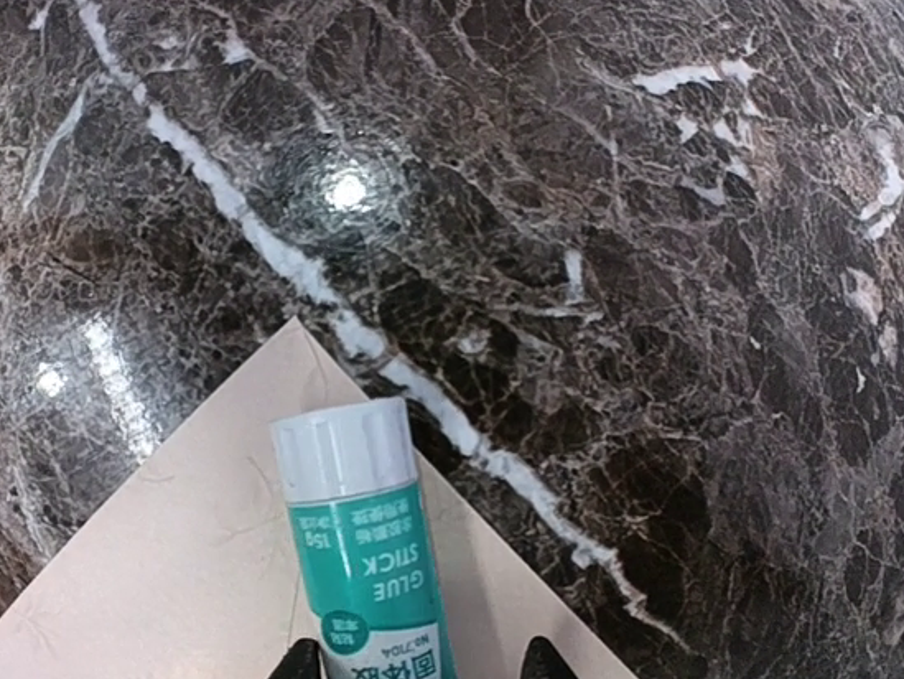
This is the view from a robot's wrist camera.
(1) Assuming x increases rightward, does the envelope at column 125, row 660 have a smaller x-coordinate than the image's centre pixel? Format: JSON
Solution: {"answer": "yes"}
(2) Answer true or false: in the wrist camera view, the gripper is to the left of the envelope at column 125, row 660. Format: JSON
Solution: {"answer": "false"}
